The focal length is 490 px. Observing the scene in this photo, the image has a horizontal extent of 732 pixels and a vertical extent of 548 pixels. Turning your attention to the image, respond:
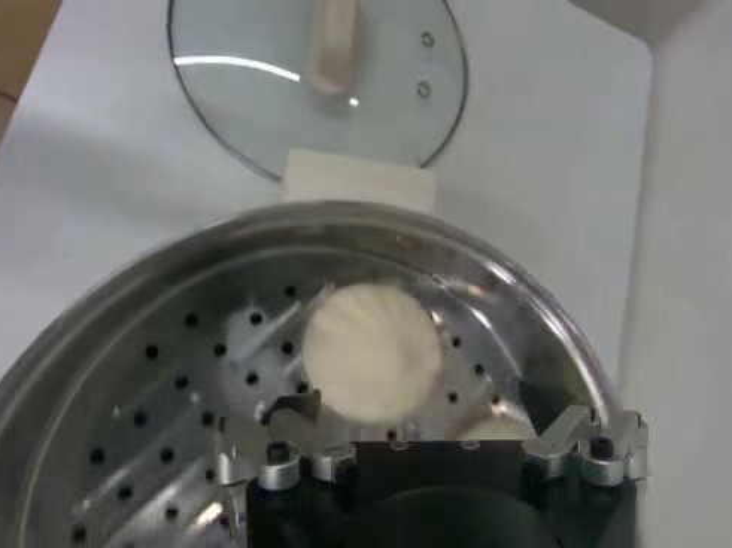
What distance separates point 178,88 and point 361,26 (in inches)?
7.39

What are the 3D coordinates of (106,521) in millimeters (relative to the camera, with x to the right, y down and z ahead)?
(-125, 120, 242)

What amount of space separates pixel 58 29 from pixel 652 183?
60.5 cm

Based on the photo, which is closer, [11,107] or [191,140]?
[191,140]

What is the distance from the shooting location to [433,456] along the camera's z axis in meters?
0.157

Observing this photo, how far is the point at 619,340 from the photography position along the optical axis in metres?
0.505

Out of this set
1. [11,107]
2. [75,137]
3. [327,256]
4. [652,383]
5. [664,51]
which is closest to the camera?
[327,256]

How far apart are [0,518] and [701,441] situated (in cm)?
49.0

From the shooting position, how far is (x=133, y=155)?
0.424m

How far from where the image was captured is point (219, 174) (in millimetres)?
437

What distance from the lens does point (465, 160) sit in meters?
0.496

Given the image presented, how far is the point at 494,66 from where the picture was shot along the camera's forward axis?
0.524 meters

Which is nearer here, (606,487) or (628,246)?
(606,487)

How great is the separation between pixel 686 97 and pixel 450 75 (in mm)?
276

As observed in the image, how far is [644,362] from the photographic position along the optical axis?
48.7 centimetres

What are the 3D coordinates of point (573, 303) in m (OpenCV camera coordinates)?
(0.217, 0.030, 0.498)

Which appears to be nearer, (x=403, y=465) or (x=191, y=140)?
(x=403, y=465)

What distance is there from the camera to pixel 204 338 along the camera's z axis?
0.270m

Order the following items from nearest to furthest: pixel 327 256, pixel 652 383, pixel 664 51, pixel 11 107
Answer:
1. pixel 327 256
2. pixel 652 383
3. pixel 664 51
4. pixel 11 107

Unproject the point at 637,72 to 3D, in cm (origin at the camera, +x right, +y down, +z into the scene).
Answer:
(32.9, -24.4, 57.3)

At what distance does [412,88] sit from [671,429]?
0.415 m

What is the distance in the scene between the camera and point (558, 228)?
1.669 feet

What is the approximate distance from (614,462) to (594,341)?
0.389 metres
